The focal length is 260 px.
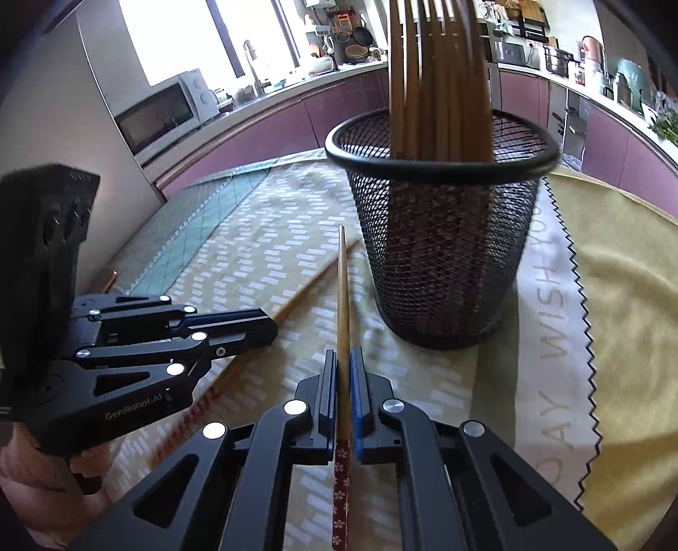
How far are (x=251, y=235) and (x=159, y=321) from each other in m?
0.14

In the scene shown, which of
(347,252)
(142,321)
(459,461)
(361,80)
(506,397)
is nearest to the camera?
(459,461)

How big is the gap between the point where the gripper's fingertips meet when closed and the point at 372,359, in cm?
1.5

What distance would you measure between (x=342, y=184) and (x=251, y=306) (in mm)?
153

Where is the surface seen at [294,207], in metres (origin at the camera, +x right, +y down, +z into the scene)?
(-0.047, -0.087, 0.250)

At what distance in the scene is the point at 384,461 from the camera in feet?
0.22

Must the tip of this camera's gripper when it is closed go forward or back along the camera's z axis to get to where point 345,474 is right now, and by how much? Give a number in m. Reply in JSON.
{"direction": "back", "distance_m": 0.047}

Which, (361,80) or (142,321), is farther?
(361,80)

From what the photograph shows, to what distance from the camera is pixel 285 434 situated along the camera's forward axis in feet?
0.22

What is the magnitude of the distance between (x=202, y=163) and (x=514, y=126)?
75.2cm

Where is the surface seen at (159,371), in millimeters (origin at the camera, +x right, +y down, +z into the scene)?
(-71, 31, 81)

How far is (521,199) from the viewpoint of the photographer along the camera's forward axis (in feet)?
0.20

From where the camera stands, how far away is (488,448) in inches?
2.22

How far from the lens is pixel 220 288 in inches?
7.99

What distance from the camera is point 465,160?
0.312 ft

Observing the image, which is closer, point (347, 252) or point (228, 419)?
point (228, 419)

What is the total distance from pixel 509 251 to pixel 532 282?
0.261 feet

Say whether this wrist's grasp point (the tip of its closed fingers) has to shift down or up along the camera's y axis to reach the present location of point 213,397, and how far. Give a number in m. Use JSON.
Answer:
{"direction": "down", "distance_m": 0.028}

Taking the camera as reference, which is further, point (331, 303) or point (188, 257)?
point (188, 257)

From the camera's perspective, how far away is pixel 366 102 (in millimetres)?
1396

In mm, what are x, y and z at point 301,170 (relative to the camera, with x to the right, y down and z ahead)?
(-50, -155, 299)

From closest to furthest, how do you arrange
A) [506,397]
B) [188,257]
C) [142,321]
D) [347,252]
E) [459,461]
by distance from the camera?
[459,461] → [506,397] → [142,321] → [347,252] → [188,257]

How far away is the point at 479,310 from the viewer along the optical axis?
103mm

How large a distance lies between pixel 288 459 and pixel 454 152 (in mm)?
134

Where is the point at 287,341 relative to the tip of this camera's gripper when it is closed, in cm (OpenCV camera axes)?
(-3.3, -0.7, 2.4)

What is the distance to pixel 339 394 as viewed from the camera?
0.342 feet

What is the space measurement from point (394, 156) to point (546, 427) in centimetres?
14.6
